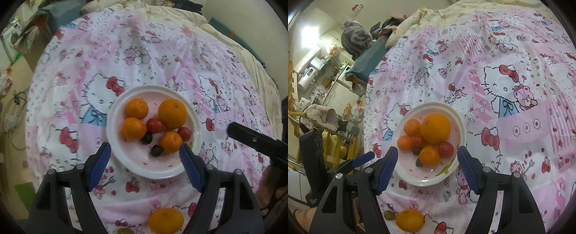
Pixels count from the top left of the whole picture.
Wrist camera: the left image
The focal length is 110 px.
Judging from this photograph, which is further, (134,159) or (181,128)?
(181,128)

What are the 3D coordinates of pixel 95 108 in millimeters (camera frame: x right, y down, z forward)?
(-99, -15, 208)

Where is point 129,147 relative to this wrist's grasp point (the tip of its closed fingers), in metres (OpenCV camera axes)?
(-0.029, 0.025, 0.067)

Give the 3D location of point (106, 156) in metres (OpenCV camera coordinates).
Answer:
(-0.037, 0.040, 0.099)

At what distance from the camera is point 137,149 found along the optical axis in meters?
0.20

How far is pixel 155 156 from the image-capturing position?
0.650ft

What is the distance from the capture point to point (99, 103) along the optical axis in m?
0.22

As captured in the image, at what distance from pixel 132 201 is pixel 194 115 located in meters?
0.23

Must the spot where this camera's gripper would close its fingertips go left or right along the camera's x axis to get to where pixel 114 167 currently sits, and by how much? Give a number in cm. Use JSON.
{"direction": "left", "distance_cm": 5.1}

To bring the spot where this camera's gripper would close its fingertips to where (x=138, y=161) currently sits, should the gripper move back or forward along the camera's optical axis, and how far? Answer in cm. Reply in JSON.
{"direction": "forward", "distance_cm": 5.6}

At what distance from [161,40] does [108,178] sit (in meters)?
0.46

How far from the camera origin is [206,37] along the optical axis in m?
0.59

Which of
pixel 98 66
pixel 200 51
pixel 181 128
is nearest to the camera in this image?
pixel 181 128

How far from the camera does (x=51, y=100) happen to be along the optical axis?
0.577ft

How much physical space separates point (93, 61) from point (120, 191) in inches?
12.11

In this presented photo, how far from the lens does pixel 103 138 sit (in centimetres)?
19.0

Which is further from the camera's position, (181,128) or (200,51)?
(200,51)

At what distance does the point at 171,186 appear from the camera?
0.18m

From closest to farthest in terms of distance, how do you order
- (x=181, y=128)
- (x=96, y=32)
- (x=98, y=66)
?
(x=181, y=128), (x=98, y=66), (x=96, y=32)

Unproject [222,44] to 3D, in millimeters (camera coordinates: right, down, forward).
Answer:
(610, -552, 568)

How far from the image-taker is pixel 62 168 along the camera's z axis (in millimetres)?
138

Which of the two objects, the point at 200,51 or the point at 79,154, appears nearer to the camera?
the point at 79,154

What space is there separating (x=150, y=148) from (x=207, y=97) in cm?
21.3

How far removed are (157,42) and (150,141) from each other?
362mm

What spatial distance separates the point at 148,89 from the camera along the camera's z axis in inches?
9.70

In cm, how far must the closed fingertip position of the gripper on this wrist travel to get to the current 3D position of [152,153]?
7.8
